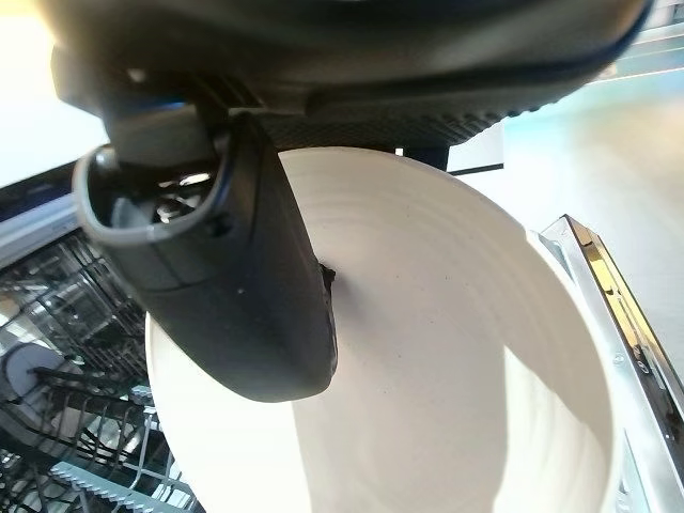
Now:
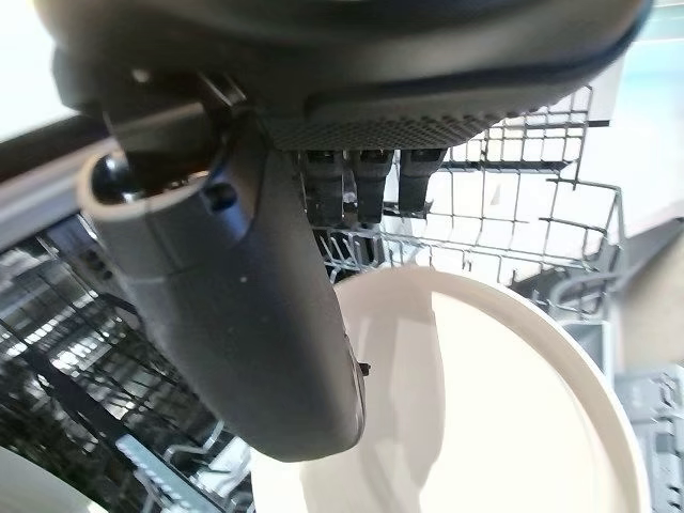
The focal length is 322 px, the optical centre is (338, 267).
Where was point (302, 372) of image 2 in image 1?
on the gripper
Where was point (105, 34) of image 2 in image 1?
on the gripper
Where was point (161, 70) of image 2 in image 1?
on the gripper
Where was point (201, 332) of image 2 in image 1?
on the gripper
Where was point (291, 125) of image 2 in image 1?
on the gripper
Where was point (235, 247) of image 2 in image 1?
on the gripper
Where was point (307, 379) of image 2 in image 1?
on the gripper
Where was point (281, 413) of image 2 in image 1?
on the gripper
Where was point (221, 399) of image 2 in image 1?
on the gripper
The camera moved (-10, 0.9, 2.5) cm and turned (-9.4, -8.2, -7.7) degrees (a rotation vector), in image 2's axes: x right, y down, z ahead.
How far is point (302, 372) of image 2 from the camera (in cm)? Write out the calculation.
Same point in image 1: it moves with the camera, so can't triangulate
Depth by eye ≈ 7.9 cm
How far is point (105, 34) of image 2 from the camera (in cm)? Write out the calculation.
Same point in image 1: it moves with the camera, so can't triangulate
Depth by eye ≈ 4.1 cm
